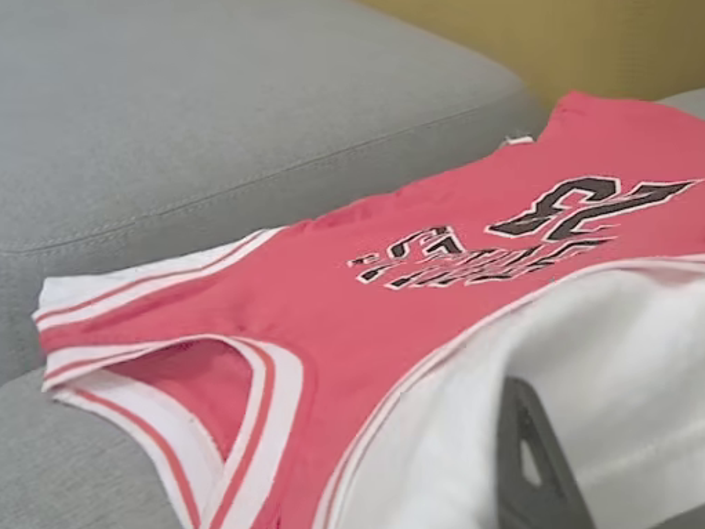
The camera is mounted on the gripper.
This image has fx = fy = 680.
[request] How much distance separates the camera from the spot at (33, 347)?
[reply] Roughly 512 millimetres.
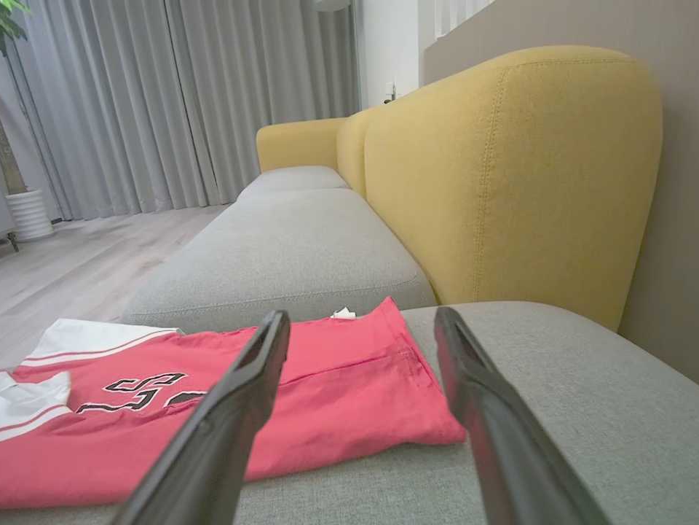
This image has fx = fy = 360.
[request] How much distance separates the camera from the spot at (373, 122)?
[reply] Roughly 1367 millimetres.
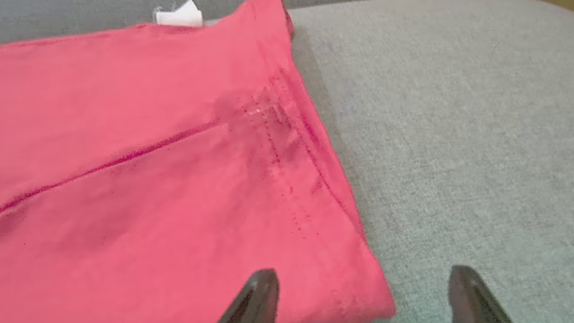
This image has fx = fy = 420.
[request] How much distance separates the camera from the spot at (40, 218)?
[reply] Roughly 159 millimetres.
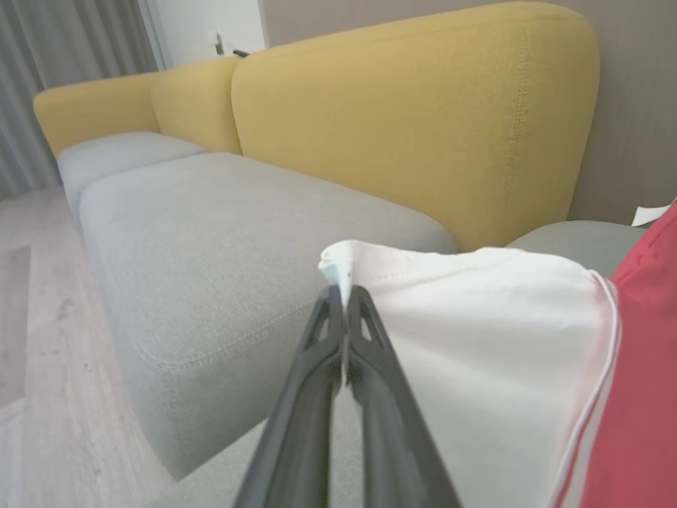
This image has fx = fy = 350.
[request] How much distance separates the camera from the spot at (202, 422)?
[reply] Roughly 391 millimetres.
